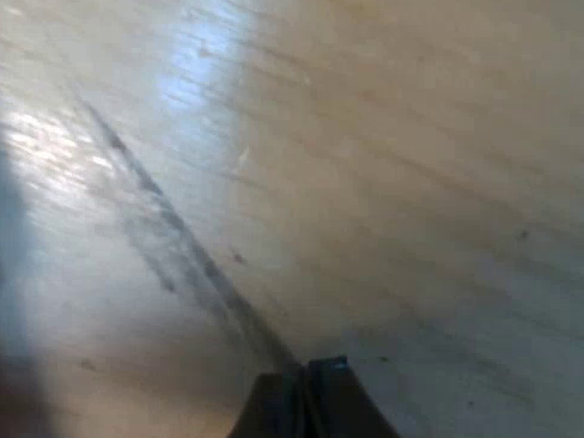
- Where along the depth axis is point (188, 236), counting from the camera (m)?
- 0.123 m
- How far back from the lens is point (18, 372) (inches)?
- 5.2 in
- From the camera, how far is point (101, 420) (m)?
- 0.134 m
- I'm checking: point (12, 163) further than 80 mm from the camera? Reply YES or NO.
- YES
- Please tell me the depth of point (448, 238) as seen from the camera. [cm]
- 12.0 cm
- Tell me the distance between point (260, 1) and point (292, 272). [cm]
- 4.3 cm
